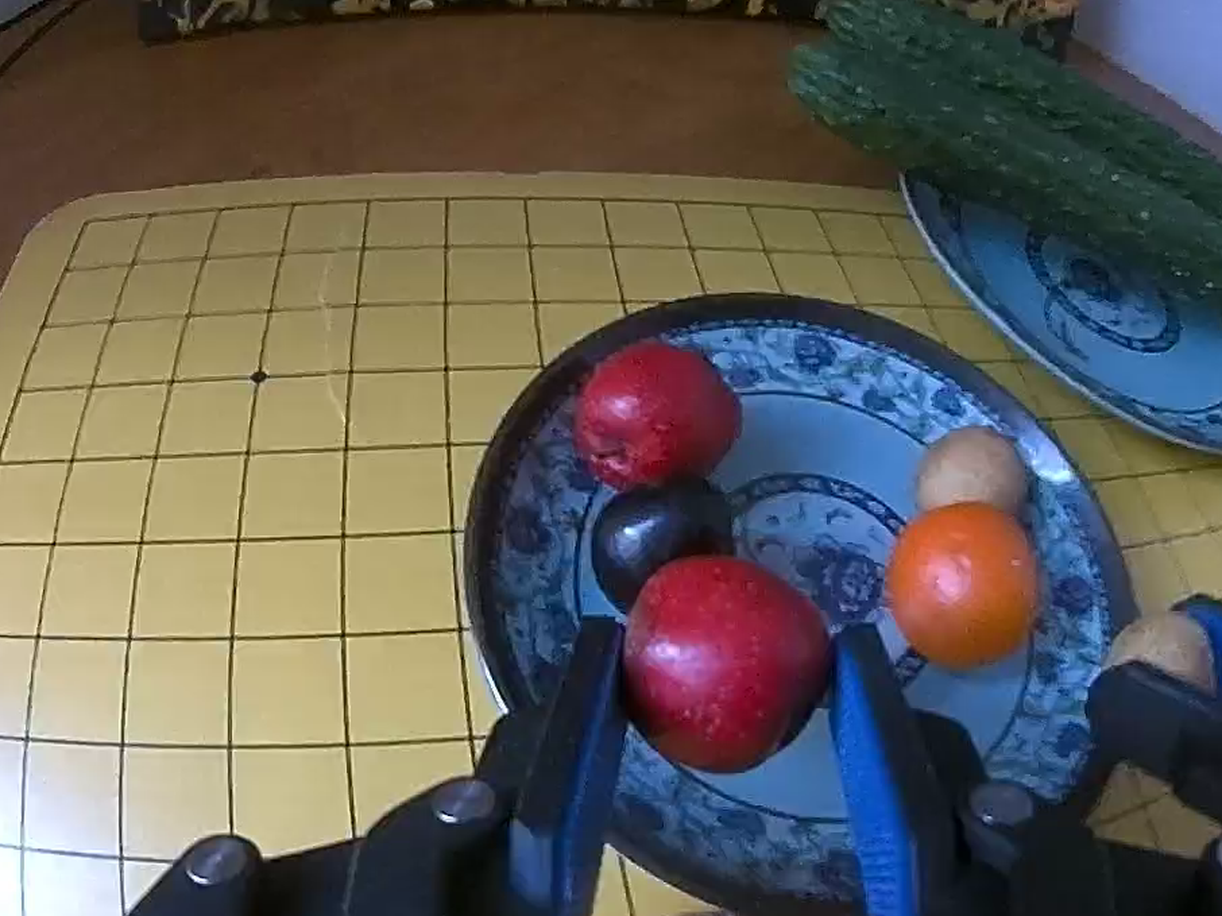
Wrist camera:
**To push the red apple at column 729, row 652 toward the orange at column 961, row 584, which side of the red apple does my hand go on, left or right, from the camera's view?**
left

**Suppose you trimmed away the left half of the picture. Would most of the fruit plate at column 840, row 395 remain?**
yes

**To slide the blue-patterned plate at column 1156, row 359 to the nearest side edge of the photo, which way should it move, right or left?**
right

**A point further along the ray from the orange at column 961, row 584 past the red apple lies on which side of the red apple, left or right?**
left

